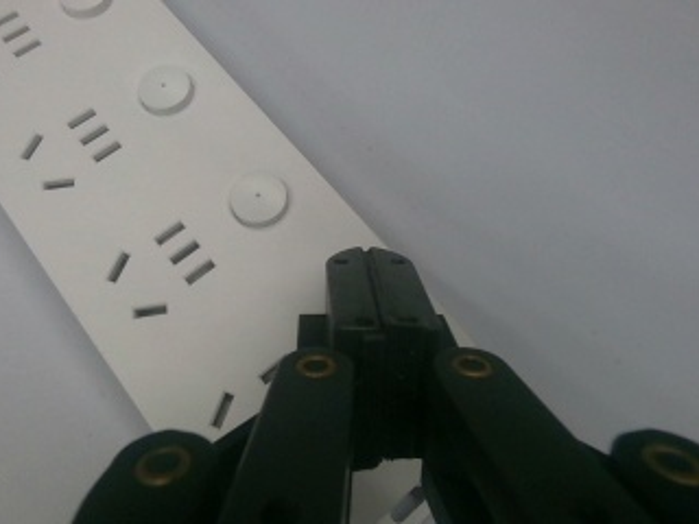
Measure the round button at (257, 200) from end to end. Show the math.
Physical size ≈ 1.4 cm
Edge pixels: (230, 200), (287, 200)
Size in the image = 287 − 230 = 57 px
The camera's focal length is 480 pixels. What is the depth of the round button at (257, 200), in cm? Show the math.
Distance from the camera = focal length × physical size / size in the image = 480 × 1.4 / 57 = 11.8 cm
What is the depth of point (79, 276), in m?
0.110
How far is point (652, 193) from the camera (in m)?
0.156
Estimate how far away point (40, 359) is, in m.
0.134
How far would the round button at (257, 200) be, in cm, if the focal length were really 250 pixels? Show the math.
Distance from the camera = focal length × physical size / size in the image = 250 × 1.4 / 57 = 6.1 cm
